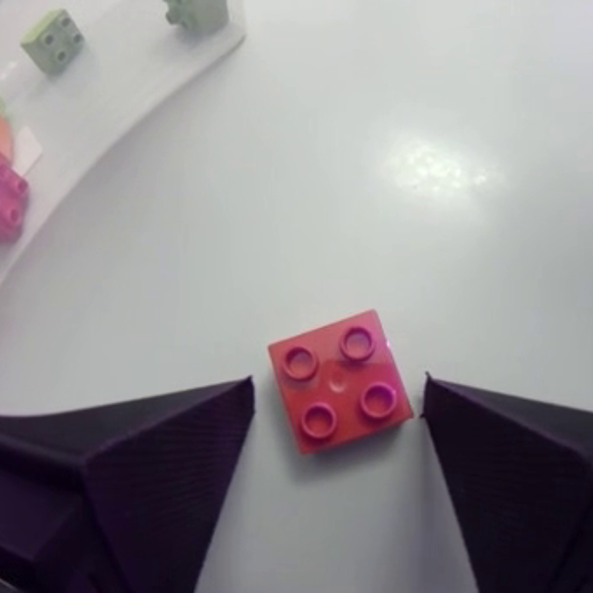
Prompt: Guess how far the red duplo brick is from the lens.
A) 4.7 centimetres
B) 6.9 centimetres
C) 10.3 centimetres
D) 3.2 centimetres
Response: C

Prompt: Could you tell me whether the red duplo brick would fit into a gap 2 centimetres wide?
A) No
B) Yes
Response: A

